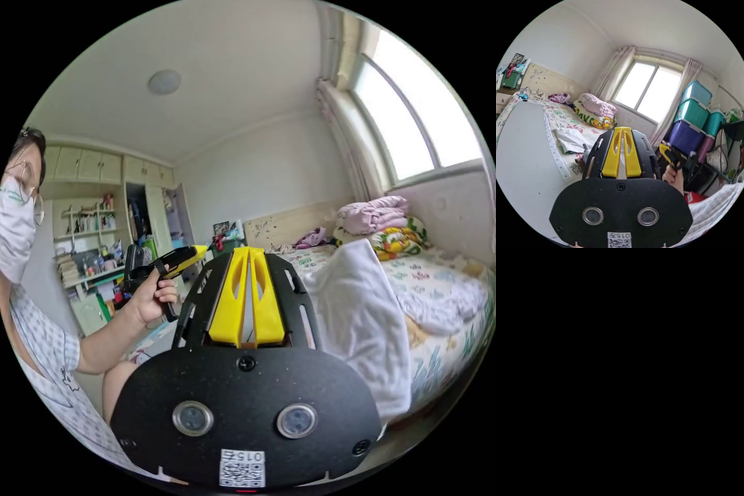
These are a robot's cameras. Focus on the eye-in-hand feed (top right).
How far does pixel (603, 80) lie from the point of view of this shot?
around 1.96 m
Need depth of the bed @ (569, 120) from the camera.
around 0.98 m
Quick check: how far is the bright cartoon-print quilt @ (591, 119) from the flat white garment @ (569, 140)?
around 0.69 m
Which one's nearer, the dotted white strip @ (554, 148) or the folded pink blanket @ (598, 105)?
the dotted white strip
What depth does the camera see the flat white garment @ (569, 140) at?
around 0.62 m
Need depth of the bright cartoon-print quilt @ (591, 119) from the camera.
around 1.27 m
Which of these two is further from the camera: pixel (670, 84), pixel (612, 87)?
pixel (612, 87)
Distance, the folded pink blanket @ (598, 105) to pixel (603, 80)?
around 1.14 m
